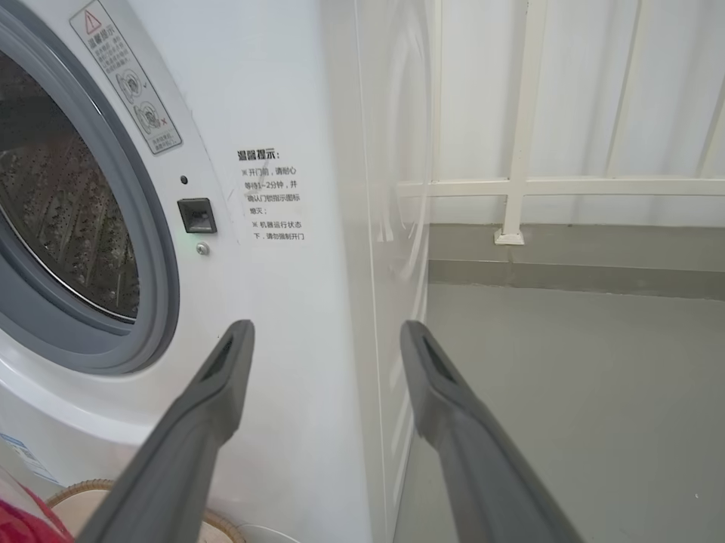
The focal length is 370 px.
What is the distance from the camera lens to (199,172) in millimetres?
209

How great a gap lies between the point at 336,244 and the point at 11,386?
0.47 meters

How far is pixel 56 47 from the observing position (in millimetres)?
196

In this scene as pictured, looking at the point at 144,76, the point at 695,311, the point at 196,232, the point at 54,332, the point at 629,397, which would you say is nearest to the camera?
the point at 144,76

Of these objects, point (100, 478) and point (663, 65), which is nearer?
point (100, 478)

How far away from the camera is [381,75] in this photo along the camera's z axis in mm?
237

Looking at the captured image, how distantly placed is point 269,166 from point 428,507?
52.5 centimetres

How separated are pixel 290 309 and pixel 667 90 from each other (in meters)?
1.24

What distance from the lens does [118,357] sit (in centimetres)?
31.2

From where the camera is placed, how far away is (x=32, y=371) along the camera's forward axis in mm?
379

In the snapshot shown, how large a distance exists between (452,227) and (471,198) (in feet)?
0.36

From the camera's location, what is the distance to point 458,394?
0.08m

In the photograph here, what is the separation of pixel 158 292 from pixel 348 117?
0.612 feet

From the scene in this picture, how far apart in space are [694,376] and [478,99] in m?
0.85

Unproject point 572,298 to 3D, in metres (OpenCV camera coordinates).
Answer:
(0.523, 0.070, 0.993)

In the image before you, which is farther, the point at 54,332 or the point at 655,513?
the point at 655,513

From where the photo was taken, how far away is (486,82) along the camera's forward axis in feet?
3.65

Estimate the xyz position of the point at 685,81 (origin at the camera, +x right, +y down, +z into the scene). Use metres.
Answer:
(0.791, -0.466, 1.009)

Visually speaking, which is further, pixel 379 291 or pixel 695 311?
pixel 695 311

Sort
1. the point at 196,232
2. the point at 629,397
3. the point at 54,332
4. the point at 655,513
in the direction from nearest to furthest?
1. the point at 196,232
2. the point at 54,332
3. the point at 655,513
4. the point at 629,397

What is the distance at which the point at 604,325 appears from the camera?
0.89m

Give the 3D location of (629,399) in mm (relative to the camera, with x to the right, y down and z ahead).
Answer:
(467, 226, 683)

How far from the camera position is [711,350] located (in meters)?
0.79
